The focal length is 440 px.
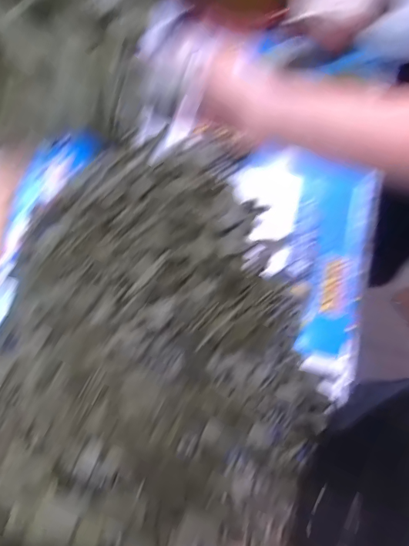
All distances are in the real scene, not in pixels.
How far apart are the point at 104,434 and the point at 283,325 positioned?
0.872 ft

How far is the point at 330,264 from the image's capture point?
0.634 m

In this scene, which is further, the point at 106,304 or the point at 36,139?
the point at 36,139

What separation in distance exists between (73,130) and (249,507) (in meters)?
0.576

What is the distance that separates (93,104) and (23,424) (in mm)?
452

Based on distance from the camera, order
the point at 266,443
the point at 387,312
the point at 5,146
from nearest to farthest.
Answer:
the point at 266,443 < the point at 5,146 < the point at 387,312

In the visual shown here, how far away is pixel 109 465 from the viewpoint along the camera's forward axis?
1.565 feet

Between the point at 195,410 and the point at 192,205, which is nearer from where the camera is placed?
the point at 195,410

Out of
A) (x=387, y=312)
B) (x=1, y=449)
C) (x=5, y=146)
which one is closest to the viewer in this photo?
(x=1, y=449)

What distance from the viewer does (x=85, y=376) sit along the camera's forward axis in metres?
0.502

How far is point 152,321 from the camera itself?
0.523 m

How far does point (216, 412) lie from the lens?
523 mm

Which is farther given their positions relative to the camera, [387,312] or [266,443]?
[387,312]

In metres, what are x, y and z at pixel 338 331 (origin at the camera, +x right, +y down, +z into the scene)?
(0.183, 0.083, 0.605)

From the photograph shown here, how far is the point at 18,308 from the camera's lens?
21.53 inches

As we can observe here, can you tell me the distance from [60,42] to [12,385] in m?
0.452

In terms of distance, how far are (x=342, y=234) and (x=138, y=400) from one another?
0.372 meters

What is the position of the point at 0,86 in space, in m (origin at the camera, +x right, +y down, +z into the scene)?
(-0.287, -0.258, 0.633)

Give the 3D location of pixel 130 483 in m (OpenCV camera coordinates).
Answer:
(-0.085, 0.241, 0.475)

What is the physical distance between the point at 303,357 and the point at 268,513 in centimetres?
19.6

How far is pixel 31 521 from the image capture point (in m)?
0.420

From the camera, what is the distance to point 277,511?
1.637ft

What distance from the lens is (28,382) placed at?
0.503 m
